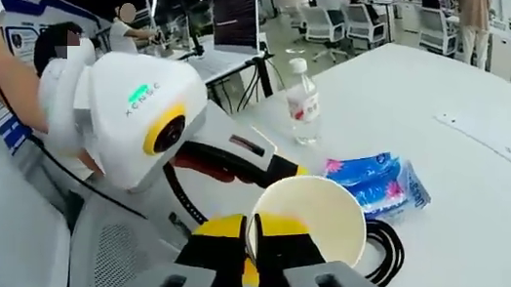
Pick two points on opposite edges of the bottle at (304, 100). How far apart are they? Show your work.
True size ~ 5.6 cm
Endpoints: (288, 102), (318, 99)
Size in the image = sqrt((318 - 288)**2 + (102 - 99)**2) = 30 px
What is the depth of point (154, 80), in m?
0.074
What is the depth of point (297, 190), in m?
0.122
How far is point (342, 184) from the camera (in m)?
0.258
